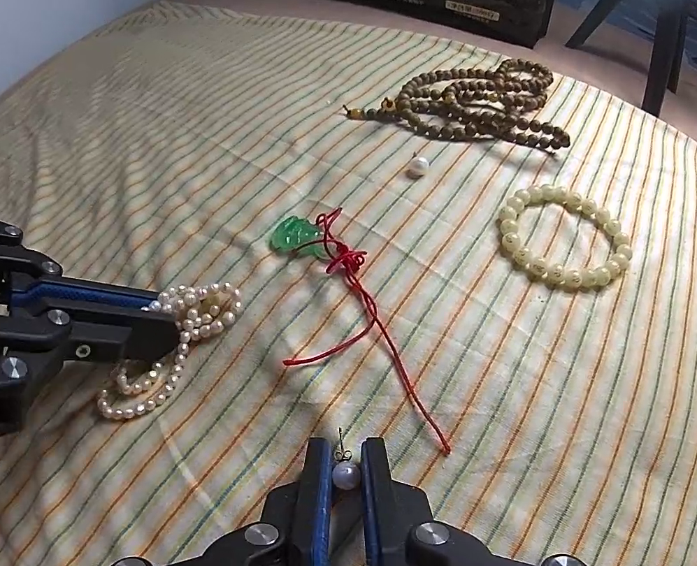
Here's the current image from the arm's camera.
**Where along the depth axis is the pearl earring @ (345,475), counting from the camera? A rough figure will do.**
4 in

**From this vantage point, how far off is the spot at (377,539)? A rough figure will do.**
3 in

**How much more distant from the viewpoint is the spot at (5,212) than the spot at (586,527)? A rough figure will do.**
4 in

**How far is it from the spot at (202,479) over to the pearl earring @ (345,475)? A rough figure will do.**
2 in

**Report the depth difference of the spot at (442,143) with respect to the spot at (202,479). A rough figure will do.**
3 in

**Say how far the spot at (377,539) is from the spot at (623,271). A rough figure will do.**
6 in

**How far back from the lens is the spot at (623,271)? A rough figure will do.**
6 in

